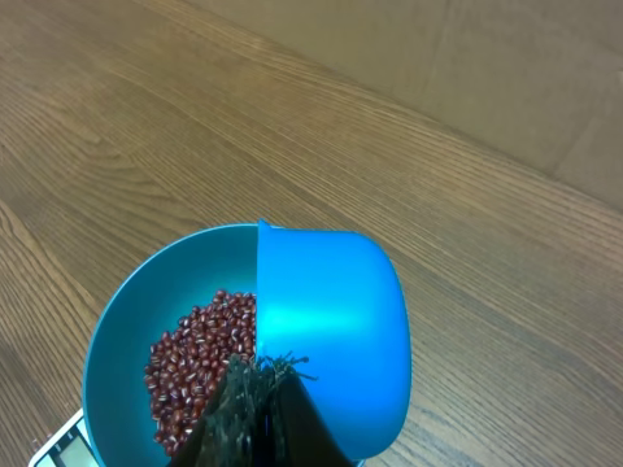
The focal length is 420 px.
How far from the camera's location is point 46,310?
34.8 cm

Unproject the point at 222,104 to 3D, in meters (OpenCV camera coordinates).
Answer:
(-0.106, -0.153, 0.491)

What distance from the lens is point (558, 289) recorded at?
35.8 centimetres

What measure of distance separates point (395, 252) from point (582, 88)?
0.197 metres

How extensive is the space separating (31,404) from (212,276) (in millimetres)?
178

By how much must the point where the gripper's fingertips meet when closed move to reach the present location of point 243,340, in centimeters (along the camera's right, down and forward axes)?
(-3.6, 3.6, 18.0)

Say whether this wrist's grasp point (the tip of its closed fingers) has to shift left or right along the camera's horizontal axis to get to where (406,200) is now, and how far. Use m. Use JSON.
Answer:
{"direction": "right", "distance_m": 0.099}

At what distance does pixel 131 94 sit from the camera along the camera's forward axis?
50.5 cm

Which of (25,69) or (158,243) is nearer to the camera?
(158,243)

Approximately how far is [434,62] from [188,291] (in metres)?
0.323

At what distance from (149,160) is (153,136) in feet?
0.117

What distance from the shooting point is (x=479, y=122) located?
0.435 metres

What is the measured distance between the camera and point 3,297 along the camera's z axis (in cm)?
35.4

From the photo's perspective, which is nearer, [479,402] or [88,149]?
[479,402]

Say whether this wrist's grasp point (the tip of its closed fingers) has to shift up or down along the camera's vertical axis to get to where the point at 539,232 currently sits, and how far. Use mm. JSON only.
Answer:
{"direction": "up", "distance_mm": 35}

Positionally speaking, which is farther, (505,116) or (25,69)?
(25,69)

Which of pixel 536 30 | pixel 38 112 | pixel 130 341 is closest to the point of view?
pixel 130 341

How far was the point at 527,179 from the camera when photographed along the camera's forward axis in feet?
1.384

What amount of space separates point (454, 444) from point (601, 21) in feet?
1.038

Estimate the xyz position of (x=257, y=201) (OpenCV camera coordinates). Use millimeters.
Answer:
(-54, -31, 411)

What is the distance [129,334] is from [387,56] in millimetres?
376

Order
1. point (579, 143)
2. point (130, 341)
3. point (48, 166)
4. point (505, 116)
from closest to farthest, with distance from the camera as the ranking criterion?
point (130, 341)
point (579, 143)
point (505, 116)
point (48, 166)

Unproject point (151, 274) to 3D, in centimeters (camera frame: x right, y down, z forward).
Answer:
(-10.3, 2.6, 26.2)

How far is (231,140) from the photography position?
45.7 cm

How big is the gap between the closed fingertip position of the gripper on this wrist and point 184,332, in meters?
0.208

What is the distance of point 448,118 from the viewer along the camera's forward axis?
455 millimetres

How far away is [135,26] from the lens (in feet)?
1.929
